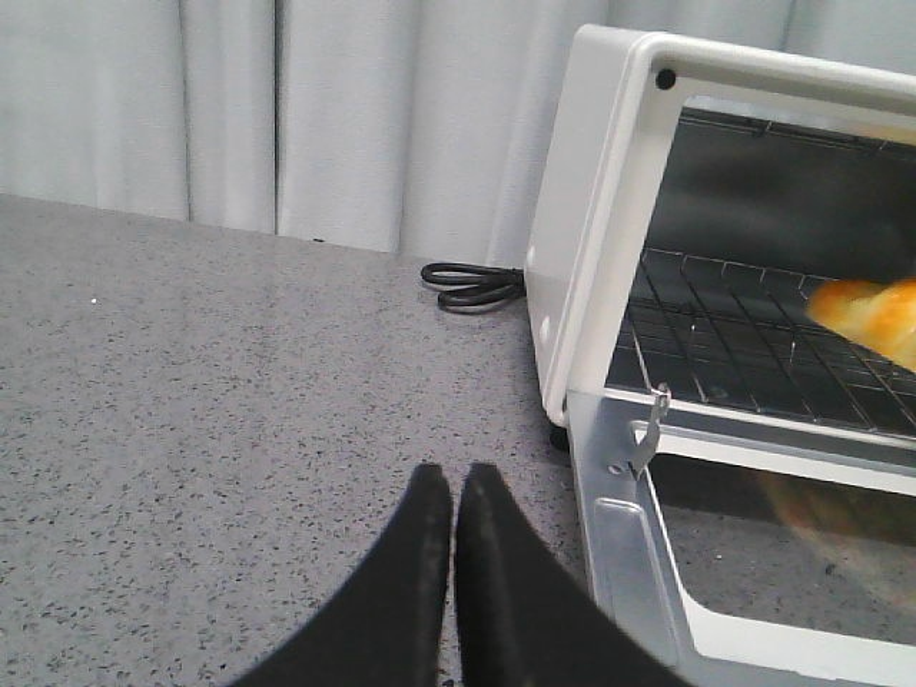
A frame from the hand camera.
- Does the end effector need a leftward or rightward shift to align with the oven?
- Right.
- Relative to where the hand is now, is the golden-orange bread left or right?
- Right.
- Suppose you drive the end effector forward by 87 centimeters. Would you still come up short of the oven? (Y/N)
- N.
